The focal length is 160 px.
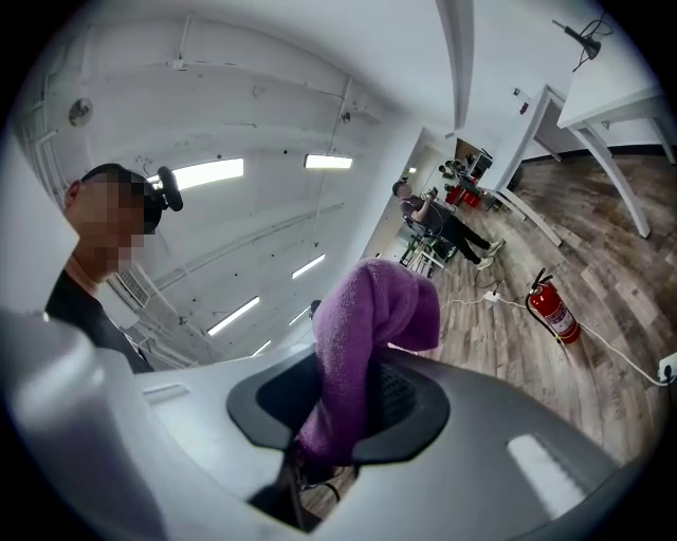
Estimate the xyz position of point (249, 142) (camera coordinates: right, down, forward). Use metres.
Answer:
(-1.242, -1.688, 1.665)

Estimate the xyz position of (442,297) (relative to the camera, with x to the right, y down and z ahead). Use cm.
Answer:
(184.4, 55.4, 262.0)

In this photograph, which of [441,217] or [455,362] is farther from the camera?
[441,217]

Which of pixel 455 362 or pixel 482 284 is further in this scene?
pixel 482 284

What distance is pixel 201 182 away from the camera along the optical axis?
3.699ft

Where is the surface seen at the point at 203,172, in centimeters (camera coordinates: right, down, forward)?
(-127.8, -87.8, 109.0)

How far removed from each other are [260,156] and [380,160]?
2.795m

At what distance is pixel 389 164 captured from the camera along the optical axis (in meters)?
3.403

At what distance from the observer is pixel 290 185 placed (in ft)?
9.226

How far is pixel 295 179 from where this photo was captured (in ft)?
9.191

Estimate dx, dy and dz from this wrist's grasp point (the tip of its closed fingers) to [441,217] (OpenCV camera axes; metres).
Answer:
(1.279, -0.688, 1.695)

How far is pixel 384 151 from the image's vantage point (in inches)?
129.68

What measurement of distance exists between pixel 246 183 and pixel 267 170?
15.26 inches

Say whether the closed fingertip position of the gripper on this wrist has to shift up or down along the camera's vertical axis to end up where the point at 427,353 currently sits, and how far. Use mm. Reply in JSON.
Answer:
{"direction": "down", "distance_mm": 1080}

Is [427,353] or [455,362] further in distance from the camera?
[427,353]

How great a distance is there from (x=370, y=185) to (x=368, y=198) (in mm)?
354

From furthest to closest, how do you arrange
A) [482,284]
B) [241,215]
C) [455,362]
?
[241,215], [482,284], [455,362]

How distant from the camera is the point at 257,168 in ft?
6.765

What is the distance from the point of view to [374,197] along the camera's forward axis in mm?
4040

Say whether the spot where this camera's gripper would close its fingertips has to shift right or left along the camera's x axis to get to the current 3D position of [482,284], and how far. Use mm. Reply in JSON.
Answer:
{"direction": "right", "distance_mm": 1733}

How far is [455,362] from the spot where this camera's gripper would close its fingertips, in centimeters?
178.7

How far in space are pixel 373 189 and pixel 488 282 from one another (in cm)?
341.8

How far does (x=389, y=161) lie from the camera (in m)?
3.361

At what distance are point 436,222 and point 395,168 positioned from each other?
2382 mm

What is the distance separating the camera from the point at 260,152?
1.915 meters

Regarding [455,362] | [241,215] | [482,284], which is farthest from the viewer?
[241,215]

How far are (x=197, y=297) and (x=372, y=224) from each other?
4.655 meters
